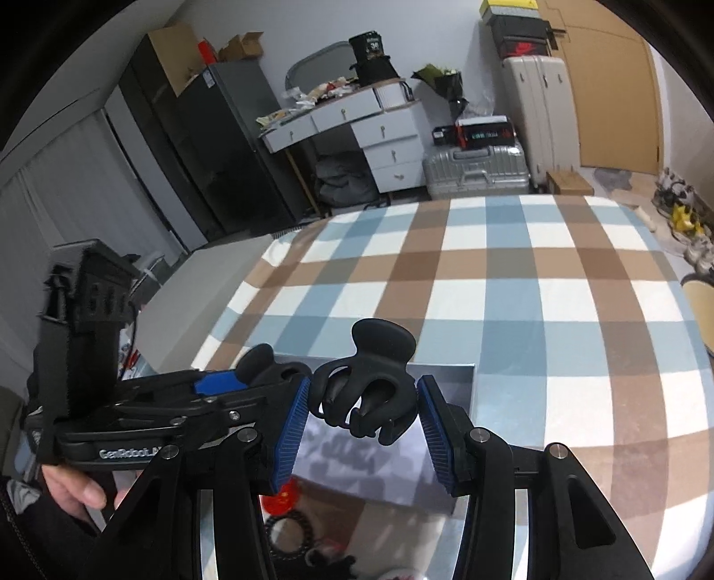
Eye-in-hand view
**How far is the white dresser at (384, 134) located from the point at (359, 136)? Use cm.**
14.3 cm

**How far is the point at (245, 153) located from the point at (387, 353)? Use cm.**
192.8 cm

**How far is the point at (300, 540) located from the point at (220, 383)? Use cm.**
14.7 cm

**How far is the point at (341, 210) located from the point at (353, 493)? Use cm.**
176.2 cm

**Could you estimate how far the white dresser at (384, 134) is from the camera? Use cm.**
121.3 cm

**Which is the more faraway one, the point at (359, 136) or the point at (220, 383)?**
the point at (359, 136)

**Say which is nearer to the lens: the point at (353, 493) or the point at (387, 353).**
the point at (387, 353)

